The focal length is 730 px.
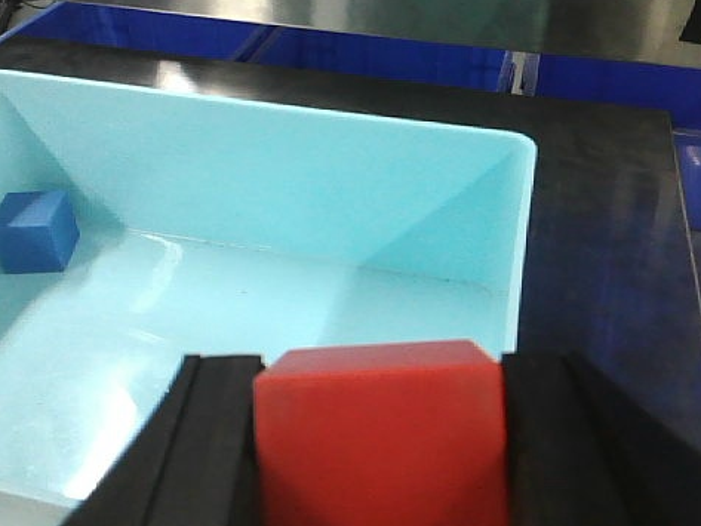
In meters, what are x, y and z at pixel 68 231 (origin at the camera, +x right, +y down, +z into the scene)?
(-0.168, -0.019, 0.446)

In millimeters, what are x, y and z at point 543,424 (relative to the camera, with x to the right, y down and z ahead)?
(23, 19, 89)

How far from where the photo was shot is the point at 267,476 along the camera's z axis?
94 mm

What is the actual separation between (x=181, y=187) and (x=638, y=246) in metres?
0.28

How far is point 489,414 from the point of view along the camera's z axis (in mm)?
96

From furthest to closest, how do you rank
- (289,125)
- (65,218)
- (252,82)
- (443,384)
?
(252,82) → (65,218) → (289,125) → (443,384)

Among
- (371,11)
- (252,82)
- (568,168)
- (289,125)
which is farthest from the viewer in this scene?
(252,82)

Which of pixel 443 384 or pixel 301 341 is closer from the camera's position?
pixel 443 384

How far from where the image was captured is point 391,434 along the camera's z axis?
9.5 centimetres

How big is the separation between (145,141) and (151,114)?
0.062 ft

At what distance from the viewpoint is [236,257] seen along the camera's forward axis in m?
0.45

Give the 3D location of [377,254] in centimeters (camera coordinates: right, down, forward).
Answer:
(1.6, -0.5, 43.2)

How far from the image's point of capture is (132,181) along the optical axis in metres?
0.45

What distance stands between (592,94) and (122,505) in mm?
1269

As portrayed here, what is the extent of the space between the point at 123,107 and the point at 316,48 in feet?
2.76

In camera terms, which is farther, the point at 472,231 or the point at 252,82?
the point at 252,82

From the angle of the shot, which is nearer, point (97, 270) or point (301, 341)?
point (301, 341)

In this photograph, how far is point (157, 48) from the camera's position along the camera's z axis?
1436 mm

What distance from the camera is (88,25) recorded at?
137.7 cm

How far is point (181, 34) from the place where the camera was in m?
1.42

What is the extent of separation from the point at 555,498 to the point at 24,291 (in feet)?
1.34

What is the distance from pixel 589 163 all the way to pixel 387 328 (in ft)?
0.74

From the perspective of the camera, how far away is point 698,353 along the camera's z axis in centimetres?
39.3
